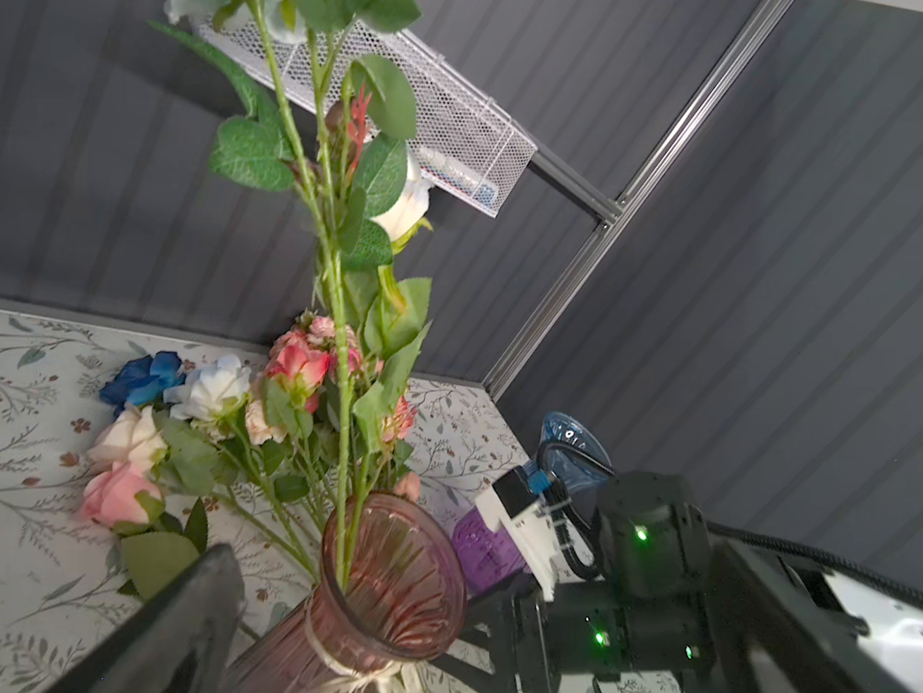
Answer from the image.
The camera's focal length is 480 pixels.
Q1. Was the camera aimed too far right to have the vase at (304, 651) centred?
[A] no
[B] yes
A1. B

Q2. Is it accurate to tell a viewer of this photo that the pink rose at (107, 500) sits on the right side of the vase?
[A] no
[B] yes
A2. A

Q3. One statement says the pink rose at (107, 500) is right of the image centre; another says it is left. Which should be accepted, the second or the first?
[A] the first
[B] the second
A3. B

